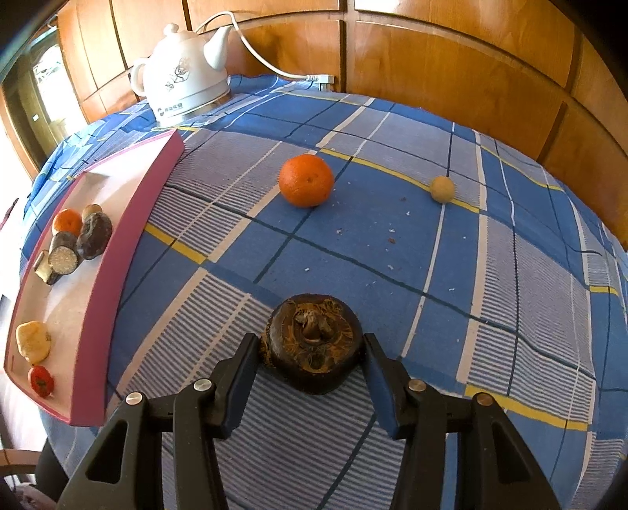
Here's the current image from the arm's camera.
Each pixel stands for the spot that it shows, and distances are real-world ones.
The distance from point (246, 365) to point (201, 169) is 203 mm.
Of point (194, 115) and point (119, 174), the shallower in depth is point (119, 174).
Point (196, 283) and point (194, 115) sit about 335 mm from each other.
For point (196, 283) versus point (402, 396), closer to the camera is point (402, 396).
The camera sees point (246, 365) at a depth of 92 mm.
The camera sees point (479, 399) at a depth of 61 mm.
